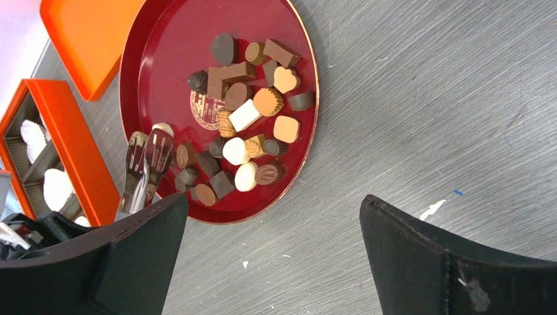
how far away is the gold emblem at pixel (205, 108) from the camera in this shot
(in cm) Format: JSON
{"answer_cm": 38.1}
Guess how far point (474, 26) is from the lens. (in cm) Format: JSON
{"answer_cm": 24.3}
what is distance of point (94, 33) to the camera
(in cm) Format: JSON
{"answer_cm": 47.5}
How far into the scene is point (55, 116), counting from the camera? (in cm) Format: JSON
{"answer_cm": 48.1}
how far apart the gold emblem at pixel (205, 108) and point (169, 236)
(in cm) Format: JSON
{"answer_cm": 27.7}
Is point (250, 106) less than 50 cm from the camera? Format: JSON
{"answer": true}
